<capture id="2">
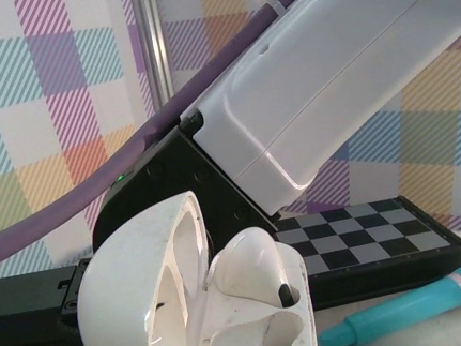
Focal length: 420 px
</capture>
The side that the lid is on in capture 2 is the left.
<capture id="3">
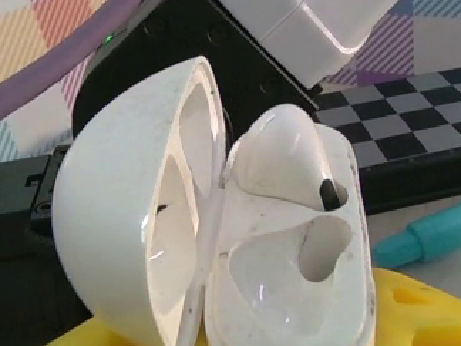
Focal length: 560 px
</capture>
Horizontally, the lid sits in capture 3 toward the left.
